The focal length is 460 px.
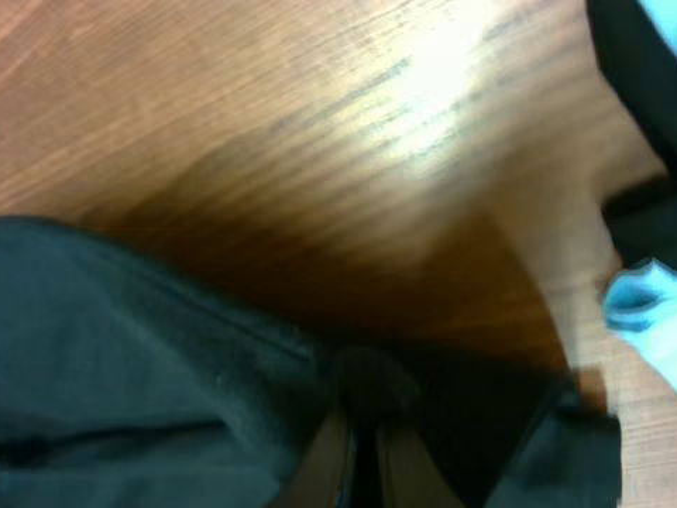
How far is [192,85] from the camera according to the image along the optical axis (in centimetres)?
23.0

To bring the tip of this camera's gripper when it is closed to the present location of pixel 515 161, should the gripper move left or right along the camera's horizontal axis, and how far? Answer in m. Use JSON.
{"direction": "right", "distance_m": 0.073}

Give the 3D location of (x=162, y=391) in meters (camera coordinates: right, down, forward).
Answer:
(-0.108, 0.085, 0.289)

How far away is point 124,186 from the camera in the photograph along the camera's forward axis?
262mm

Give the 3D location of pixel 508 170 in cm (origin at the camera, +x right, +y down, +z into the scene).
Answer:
(7.6, -3.7, 19.9)

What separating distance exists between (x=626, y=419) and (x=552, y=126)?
0.151 meters

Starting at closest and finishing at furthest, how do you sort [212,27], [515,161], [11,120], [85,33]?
[515,161] < [212,27] < [85,33] < [11,120]

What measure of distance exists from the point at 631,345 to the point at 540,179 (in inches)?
3.59

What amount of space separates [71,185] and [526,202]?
0.250m

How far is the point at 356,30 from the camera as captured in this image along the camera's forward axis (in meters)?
0.200

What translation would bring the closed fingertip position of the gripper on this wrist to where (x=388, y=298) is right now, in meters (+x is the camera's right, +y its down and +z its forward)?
(0.021, -0.011, 0.142)

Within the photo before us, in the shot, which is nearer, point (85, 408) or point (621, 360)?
point (621, 360)

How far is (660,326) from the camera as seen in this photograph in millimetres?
180

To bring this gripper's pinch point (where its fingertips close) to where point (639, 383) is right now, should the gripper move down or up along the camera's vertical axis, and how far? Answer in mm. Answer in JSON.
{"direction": "down", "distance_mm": 28}

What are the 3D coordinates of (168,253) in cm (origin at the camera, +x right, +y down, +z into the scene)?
(-9.7, 0.0, 26.8)

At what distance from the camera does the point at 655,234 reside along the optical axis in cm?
16.8

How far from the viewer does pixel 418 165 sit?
210 mm

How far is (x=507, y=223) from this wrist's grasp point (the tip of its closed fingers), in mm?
142

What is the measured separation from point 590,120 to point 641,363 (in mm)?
118

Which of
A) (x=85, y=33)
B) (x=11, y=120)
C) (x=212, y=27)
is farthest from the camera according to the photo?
(x=11, y=120)

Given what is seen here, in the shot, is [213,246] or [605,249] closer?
[605,249]

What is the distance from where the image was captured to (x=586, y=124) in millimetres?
184

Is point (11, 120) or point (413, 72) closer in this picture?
point (413, 72)

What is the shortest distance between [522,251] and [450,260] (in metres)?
0.034

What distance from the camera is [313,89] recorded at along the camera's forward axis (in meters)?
0.213

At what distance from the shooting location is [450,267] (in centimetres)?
22.1

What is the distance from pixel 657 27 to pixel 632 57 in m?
0.012
